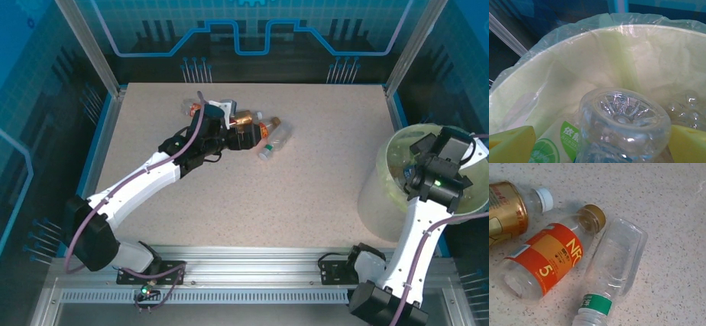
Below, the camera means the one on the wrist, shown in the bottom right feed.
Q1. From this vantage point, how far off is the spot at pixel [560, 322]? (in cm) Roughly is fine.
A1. 33 centimetres.

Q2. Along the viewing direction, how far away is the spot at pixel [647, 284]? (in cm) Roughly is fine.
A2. 40 centimetres.

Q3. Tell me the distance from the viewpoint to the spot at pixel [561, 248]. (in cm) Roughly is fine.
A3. 31 centimetres.

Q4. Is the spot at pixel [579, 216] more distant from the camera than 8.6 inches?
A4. Yes.

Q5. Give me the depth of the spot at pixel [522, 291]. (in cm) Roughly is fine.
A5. 31 centimetres.

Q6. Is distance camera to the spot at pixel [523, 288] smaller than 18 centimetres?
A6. No.

